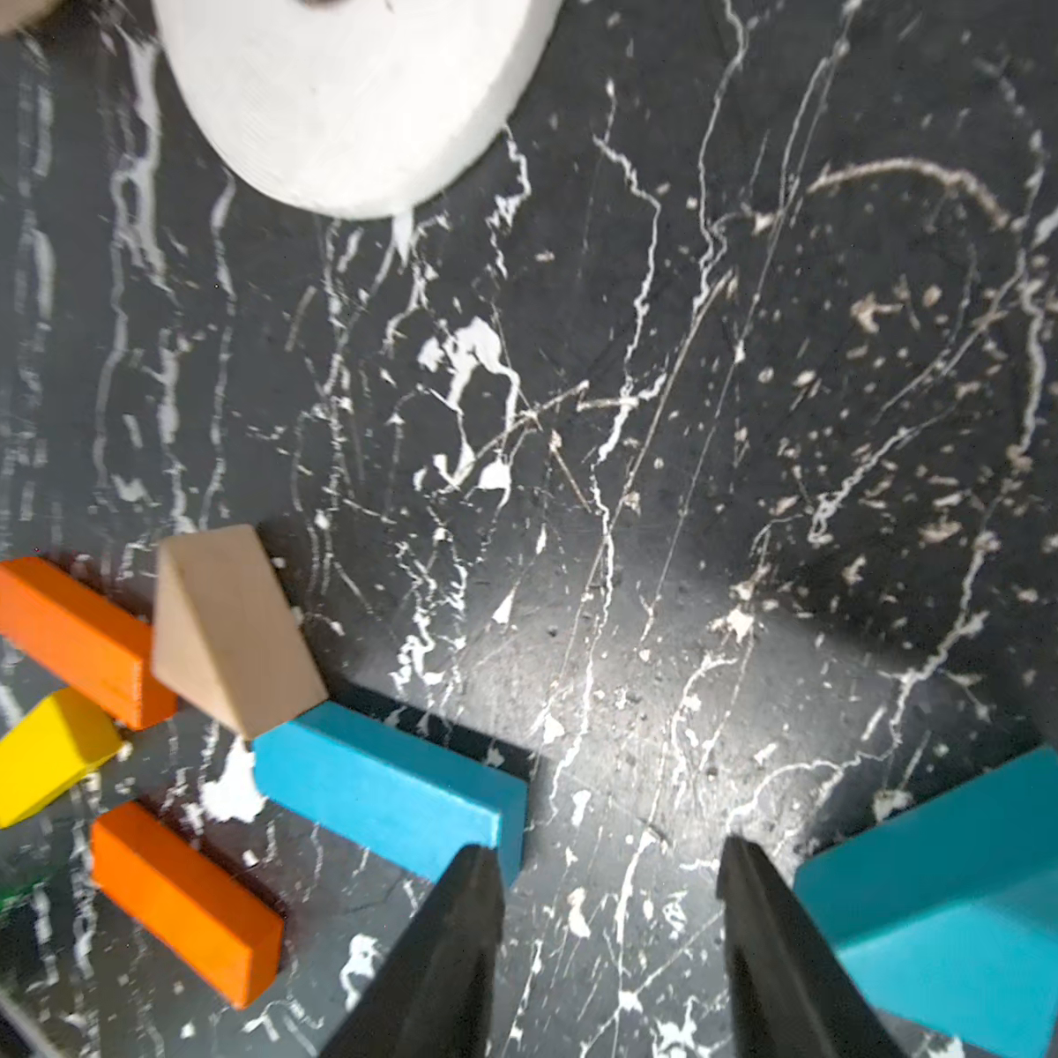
Q: Figure out the length of the smoothly painted orange block at (169, 887).
A. 9.1 centimeters B. 16.1 centimeters
A: A. 9.1 centimeters
